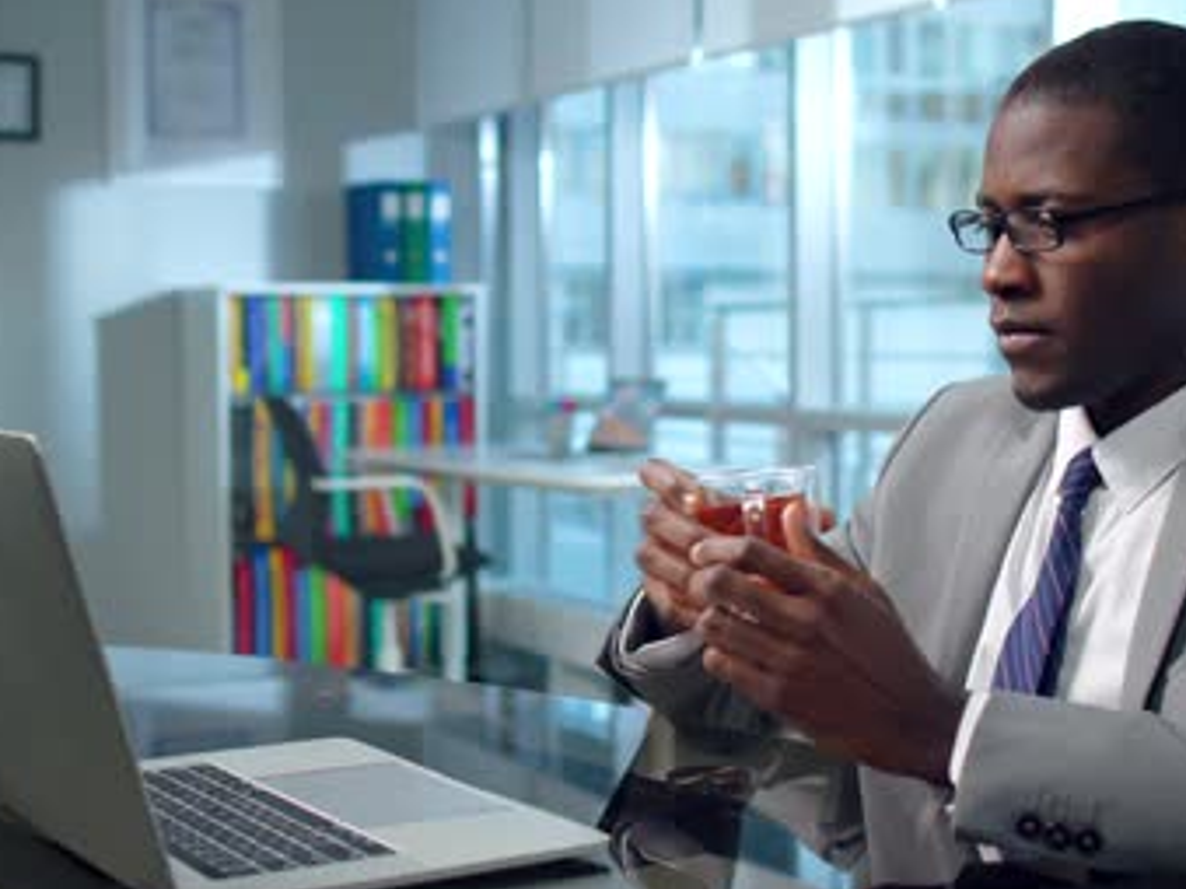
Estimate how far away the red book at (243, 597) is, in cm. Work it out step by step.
Endpoints: (244, 553), (244, 654)
Real span ~ 30.6 cm
Span in the image = 654 - 553 = 101 px
Focal length ~ 1950 px
Distance from the camera = focal length * real span / span in the image = 1950 * 30.6 / 101 = 590.8 cm
